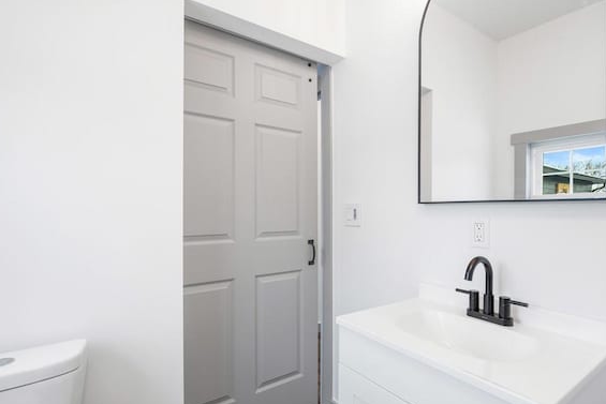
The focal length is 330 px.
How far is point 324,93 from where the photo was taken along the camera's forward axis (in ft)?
6.38

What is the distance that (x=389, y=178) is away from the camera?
4.99 ft

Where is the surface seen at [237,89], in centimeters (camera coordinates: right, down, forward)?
(-33, -56, 168)

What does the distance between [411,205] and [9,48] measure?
1.47 m

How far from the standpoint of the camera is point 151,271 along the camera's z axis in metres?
1.20

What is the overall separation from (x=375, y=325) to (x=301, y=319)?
0.94m

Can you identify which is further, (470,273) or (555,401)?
(470,273)

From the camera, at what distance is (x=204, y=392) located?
1562 mm

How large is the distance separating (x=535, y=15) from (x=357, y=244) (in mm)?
1150

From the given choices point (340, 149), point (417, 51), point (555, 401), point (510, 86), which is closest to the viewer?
point (555, 401)

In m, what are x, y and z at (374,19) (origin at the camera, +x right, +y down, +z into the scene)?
(0.36, -0.90, 1.63)

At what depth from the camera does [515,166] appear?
3.48 ft

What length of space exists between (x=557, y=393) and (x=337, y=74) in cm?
169

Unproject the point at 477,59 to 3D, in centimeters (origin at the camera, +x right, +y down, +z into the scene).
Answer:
(64, -52, 118)

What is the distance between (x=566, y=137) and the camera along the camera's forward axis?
95 centimetres

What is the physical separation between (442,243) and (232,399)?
4.19 feet

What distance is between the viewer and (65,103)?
42.6 inches

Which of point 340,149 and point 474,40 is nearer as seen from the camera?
point 474,40

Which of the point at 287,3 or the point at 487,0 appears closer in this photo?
the point at 487,0

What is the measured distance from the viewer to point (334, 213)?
1864mm

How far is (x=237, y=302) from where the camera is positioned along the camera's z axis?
5.48 feet

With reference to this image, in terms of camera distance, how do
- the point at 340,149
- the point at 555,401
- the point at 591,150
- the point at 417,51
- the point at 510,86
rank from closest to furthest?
the point at 555,401, the point at 591,150, the point at 510,86, the point at 417,51, the point at 340,149

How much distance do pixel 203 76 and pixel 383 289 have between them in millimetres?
1322
